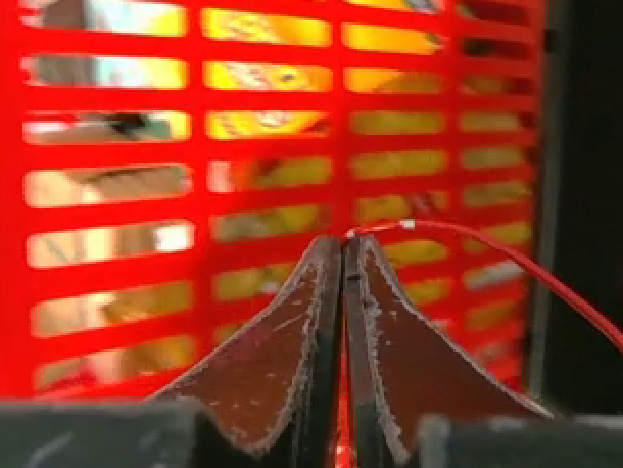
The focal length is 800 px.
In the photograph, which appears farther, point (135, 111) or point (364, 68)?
point (364, 68)

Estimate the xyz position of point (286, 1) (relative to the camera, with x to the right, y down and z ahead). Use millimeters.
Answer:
(-8, -71, 239)

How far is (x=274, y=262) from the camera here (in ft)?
0.807

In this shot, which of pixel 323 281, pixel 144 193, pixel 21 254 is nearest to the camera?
pixel 323 281

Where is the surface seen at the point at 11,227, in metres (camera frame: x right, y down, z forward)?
(-0.072, -0.002, 0.197)

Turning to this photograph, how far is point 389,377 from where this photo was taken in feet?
0.280

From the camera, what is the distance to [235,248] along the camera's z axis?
0.238 metres

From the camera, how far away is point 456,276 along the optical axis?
11.38 inches

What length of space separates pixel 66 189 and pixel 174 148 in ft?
0.101

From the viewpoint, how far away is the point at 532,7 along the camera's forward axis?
0.301 meters

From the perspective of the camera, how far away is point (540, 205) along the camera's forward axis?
22.9 centimetres

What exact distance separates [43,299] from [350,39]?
0.399ft

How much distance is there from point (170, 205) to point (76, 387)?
0.173 ft

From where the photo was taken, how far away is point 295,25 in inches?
9.62

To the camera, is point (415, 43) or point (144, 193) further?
point (415, 43)

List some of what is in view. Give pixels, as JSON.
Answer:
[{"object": "single red wire", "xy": [530, 268]}]

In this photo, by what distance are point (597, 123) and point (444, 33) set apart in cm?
7.1

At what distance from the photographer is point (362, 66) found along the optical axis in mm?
257
